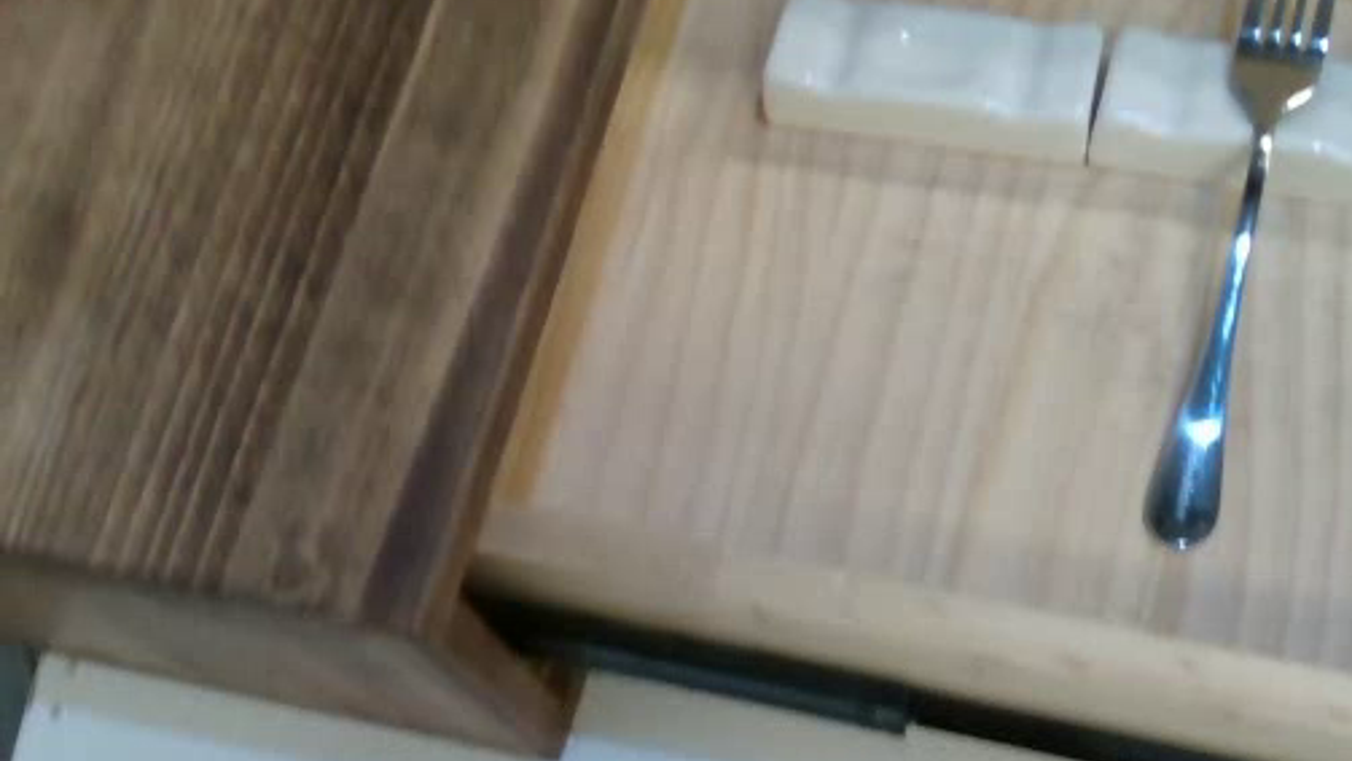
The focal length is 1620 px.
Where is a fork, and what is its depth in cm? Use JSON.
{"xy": [1280, 55], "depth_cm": 49.6}
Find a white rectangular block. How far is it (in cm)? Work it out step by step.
Pixel: (923, 73)
Edge pixels: (771, 53), (1094, 96)
Span in pixels = sqrt((1094 - 771)^2 + (96 - 53)^2) = 326 px
True span ≈ 10.3 cm
Depth = focal length * true span / span in pixels = 1620 * 10.3 / 326 = 51.2 cm
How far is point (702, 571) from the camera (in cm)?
38.0
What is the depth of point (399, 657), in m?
0.392
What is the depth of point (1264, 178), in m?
0.500
